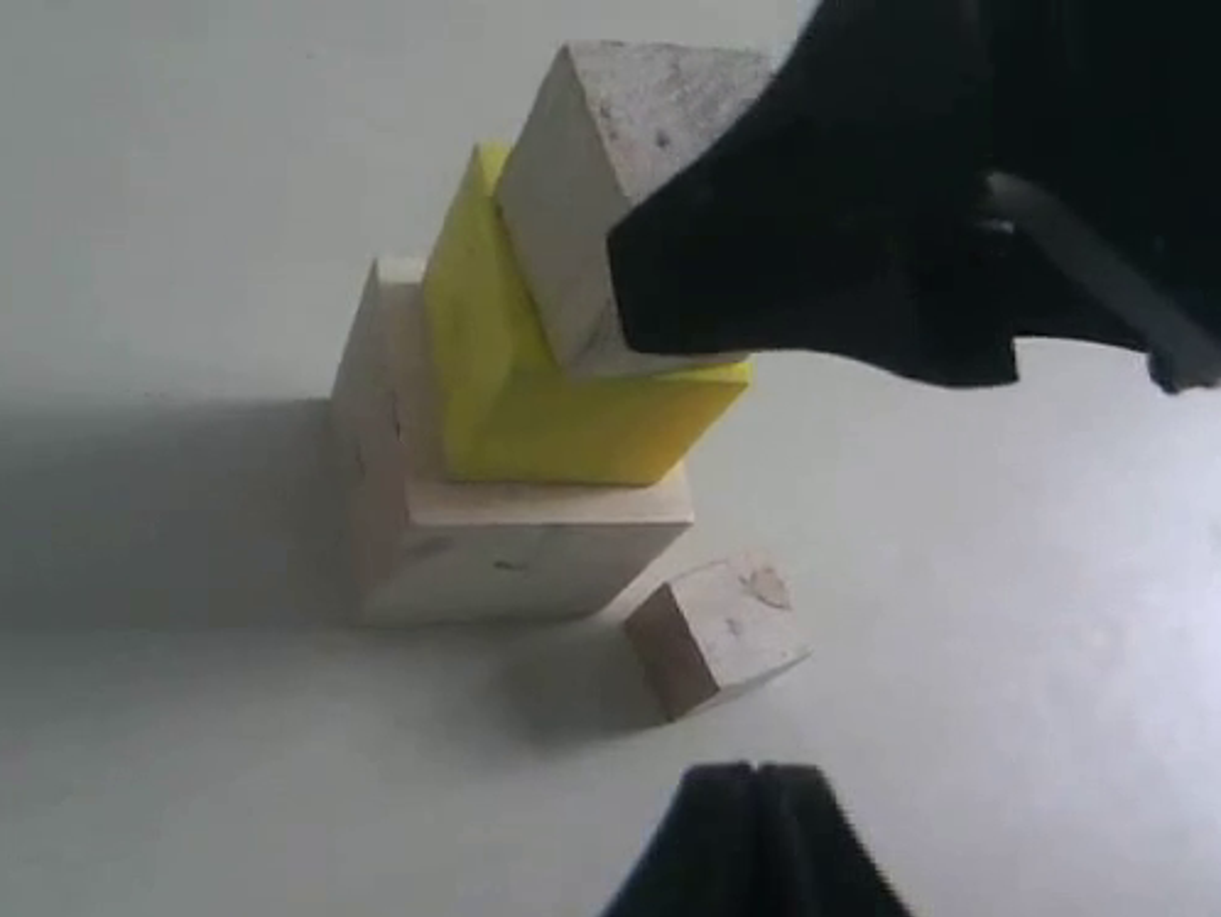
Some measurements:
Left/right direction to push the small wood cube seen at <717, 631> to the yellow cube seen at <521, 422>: left.
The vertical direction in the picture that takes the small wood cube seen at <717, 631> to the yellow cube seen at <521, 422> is up.
